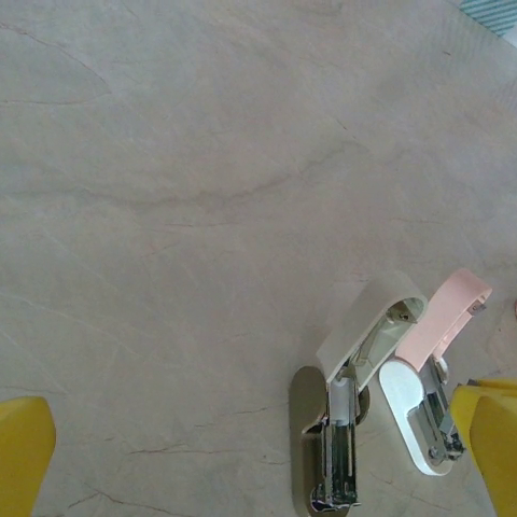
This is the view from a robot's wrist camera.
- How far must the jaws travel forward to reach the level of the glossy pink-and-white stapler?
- 10 cm
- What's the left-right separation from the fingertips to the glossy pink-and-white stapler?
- 8 cm to the right
